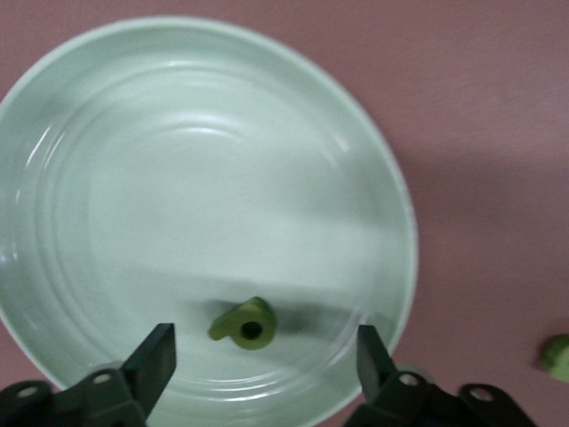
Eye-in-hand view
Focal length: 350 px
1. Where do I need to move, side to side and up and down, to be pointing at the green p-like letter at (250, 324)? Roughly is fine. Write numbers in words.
left one centimetre, up one centimetre
